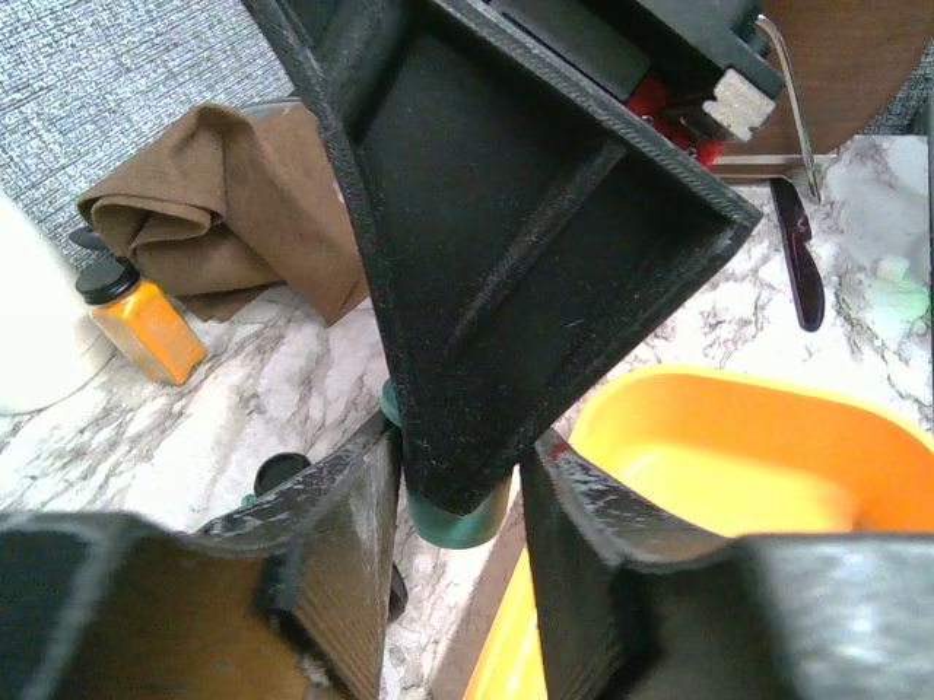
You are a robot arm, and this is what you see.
Cropping away the half of the image with the small orange-yellow bottle seen at (x=132, y=309), which half would be kept, left or right?
=> right
If you had to nudge the small orange-yellow bottle seen at (x=132, y=309) into the gripper's reach, which direction, right or left, in the camera frame would you nudge it?
=> right
